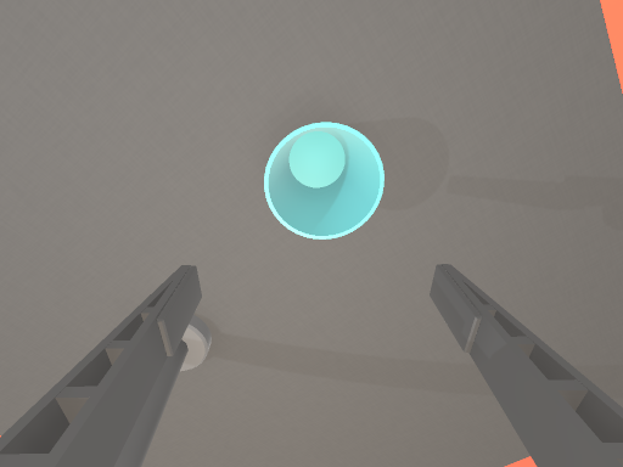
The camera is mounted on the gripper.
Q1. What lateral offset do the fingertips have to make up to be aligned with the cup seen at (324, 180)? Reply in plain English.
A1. The arm's lateral step to align the jaws with the cup seen at (324, 180) is 1.5 centimetres right.

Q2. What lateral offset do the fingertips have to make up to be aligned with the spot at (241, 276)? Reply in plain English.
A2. The arm's lateral step to align the jaws with the spot at (241, 276) is 8.0 centimetres left.

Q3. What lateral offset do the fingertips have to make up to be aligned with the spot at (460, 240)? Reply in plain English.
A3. The arm's lateral step to align the jaws with the spot at (460, 240) is 17.4 centimetres right.

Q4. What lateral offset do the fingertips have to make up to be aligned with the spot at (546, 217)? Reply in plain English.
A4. The arm's lateral step to align the jaws with the spot at (546, 217) is 26.7 centimetres right.

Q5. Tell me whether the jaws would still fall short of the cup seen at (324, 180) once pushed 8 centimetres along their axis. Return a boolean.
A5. true

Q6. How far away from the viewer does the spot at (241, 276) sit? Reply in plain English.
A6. The distance between the camera and the spot at (241, 276) comes out to 34.9 centimetres.

